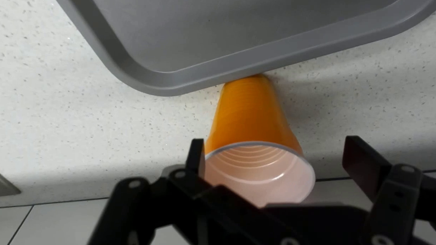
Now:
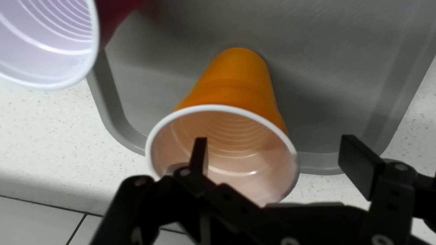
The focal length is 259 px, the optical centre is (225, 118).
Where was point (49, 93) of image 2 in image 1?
[44, 59]
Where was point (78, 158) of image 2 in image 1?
[106, 132]
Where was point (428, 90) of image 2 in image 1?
out of view
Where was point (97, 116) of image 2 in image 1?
[102, 69]
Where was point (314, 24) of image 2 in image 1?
out of view
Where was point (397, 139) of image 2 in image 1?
out of view
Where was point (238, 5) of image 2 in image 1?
out of view
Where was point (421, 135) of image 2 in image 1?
out of view
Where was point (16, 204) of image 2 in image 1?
[72, 205]
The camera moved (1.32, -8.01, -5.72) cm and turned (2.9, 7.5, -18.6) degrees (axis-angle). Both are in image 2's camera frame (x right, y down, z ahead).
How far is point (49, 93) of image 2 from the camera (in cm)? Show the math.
In image 1: (44, 59)
Lens distortion: small
Without the rotation = (44, 59) rotated by (-2.9, -7.5, 18.6) degrees = (23, 2)
Disparity in y = 2 − 93 = -91 px
Pixels from centre = 2 − 118 = -116 px
Depth = (focal length × move down − pixels from centre × move ahead) ÷ disparity = (259 × (-8.01) − (-116) × (-5.72)) ÷ (-91) = (-2074.59 − 663.52) ÷ (-91) = -2738.11 ÷ (-91) = 30.1 cm
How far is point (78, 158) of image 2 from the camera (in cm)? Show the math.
In image 1: (106, 132)
Lens distortion: small
Without the rotation = (106, 132) rotated by (-2.9, -7.5, 18.6) degrees = (62, 99)
Disparity in y = 99 − 158 = -59 px
Pixels from centre = 99 − 118 = -19 px
Depth = (focal length × move down − pixels from centre × move ahead) ÷ disparity = (259 × (-8.01) − (-19) × (-5.72)) ÷ (-59) = (-2074.59 − 108.68) ÷ (-59) = -2183.27 ÷ (-59) = 37.0 cm
